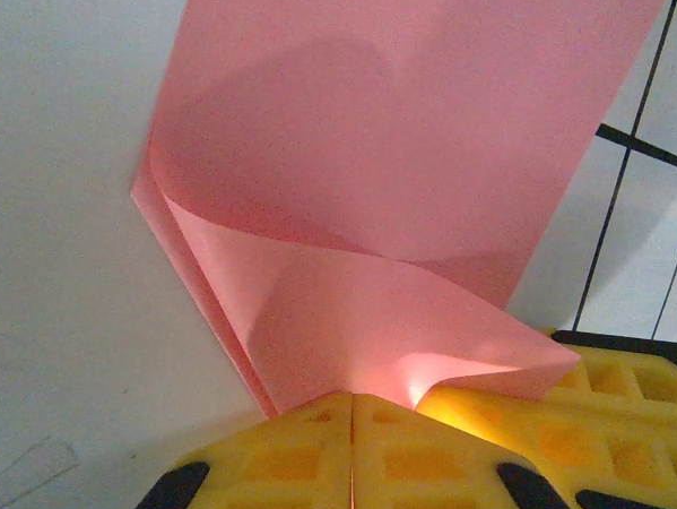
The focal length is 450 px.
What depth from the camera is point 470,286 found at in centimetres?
11.2

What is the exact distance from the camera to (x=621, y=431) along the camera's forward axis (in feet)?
0.30

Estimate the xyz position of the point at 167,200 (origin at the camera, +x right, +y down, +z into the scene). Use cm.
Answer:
(-2.4, -0.8, 6.3)

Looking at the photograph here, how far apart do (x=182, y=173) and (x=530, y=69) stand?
85mm

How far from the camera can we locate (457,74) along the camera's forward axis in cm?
9.0

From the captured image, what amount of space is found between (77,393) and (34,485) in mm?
14

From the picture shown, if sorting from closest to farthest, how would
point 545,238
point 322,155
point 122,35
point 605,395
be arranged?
1. point 122,35
2. point 322,155
3. point 605,395
4. point 545,238

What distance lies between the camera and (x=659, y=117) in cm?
15.6

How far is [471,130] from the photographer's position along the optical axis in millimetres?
97

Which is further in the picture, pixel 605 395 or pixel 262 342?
pixel 605 395

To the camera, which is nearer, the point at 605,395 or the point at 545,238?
the point at 605,395

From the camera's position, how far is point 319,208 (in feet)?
0.26

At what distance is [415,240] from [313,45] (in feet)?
0.15

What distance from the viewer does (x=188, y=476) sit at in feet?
0.20

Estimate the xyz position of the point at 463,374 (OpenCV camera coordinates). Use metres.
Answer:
(0.030, 0.029, 0.106)

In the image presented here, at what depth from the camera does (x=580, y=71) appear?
11.7 cm

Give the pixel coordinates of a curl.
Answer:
(414, 147)

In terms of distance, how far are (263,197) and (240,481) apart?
4.1cm
